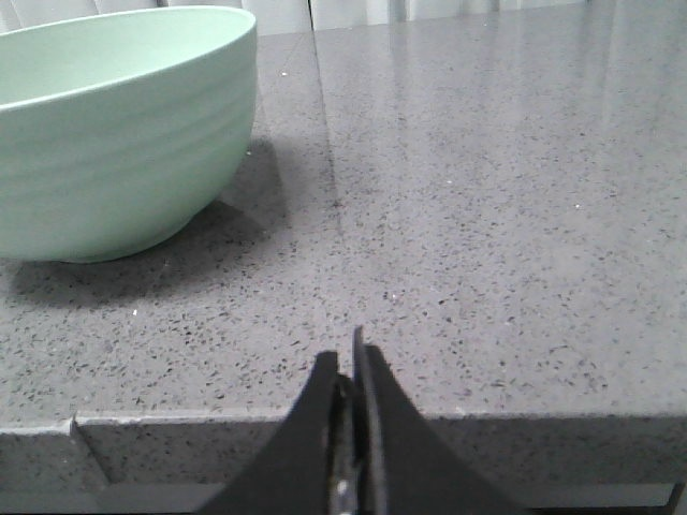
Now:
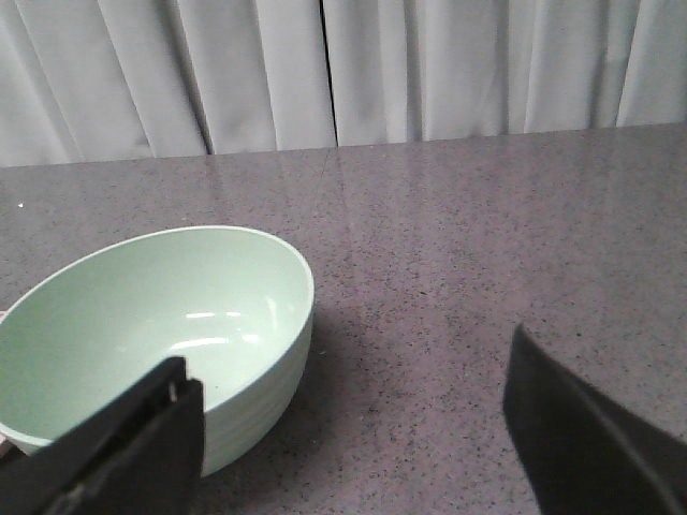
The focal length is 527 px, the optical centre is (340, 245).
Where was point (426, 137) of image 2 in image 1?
[410, 18]
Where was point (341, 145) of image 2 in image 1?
[317, 29]
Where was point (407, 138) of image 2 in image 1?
[389, 21]
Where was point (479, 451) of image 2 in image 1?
[463, 226]
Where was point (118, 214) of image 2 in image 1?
hidden
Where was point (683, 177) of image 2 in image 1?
out of view
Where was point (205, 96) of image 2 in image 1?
out of view
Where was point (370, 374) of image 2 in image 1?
[336, 179]
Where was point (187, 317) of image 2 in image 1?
hidden
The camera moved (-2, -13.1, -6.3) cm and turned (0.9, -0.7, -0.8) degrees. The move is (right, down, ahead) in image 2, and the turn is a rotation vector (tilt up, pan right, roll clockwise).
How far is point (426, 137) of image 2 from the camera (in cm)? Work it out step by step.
In image 1: (410, 18)
Lens distortion: small
Without the rotation = (410, 18) rotated by (-0.9, 0.7, 0.8) degrees = (419, 28)
Disparity in y = 28 - 137 = -109 px
Pixels from centre = 28 - 245 = -217 px
Depth = (focal length * move down - pixels from centre * move ahead) / disparity = (527 * (-13.1) - (-217) * (-6.3)) / (-109) = (-6903.7 - 1367.1) / (-109) = -8270.8 / (-109) = 75.9 cm
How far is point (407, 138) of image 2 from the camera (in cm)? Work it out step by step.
In image 1: (389, 21)
Lens distortion: small
Without the rotation = (389, 21) rotated by (-0.9, 0.7, 0.8) degrees = (398, 31)
Disparity in y = 31 - 138 = -107 px
Pixels from centre = 31 - 245 = -214 px
Depth = (focal length * move down - pixels from centre * move ahead) / disparity = (527 * (-13.1) - (-214) * (-6.3)) / (-107) = (-6903.7 - 1348.2) / (-107) = -8251.9 / (-107) = 77.1 cm
